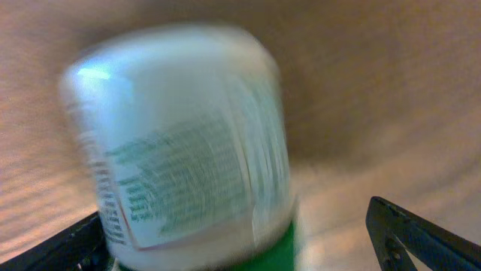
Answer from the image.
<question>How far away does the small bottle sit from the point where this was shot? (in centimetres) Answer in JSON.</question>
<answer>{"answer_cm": 8.5}</answer>
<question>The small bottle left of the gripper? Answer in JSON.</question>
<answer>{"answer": true}</answer>
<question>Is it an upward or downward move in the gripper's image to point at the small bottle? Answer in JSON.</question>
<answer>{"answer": "up"}</answer>
